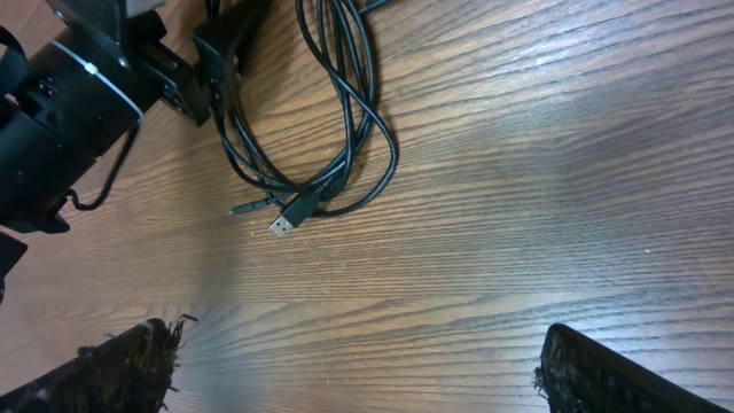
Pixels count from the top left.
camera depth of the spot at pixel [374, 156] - 26 cm
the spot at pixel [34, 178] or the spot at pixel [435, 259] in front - the spot at pixel [34, 178]
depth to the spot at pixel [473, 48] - 21 cm
